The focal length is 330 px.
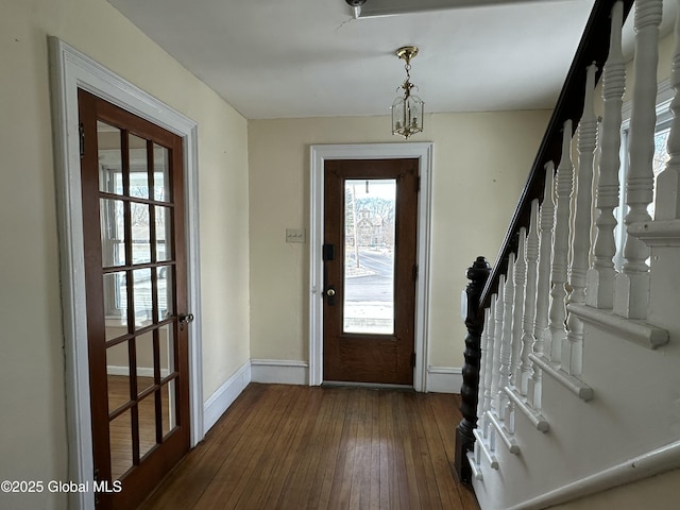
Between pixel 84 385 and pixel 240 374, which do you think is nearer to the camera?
pixel 84 385

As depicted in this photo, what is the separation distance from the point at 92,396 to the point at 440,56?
2467mm

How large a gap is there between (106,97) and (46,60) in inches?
10.7

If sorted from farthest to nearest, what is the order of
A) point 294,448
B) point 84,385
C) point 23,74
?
point 294,448, point 84,385, point 23,74

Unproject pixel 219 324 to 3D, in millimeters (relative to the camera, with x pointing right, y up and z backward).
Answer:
(-936, -540, -2537)

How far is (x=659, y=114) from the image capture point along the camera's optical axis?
1.74 m

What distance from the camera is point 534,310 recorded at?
1.18 metres

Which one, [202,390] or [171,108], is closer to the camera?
[171,108]

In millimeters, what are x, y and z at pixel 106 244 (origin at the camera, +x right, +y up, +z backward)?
(-1088, 47, -1525)

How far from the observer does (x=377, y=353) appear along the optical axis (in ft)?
9.77

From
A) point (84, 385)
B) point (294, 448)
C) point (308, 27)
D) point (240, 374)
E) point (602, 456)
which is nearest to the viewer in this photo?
point (602, 456)

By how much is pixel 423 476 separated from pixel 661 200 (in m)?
1.89

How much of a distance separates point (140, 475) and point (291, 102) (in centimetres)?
260

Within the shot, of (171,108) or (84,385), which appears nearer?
(84,385)

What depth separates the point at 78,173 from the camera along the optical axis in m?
1.30

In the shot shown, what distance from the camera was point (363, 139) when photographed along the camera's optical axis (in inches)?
113

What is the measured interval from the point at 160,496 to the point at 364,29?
8.76 ft

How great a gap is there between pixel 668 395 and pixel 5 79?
193 cm

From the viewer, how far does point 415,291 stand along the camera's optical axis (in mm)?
2891

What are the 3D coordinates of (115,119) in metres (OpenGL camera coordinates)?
(-1.05, 0.63, -1.53)

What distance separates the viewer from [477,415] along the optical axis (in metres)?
1.79

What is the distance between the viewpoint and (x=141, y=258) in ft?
5.66

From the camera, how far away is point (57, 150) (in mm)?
1225
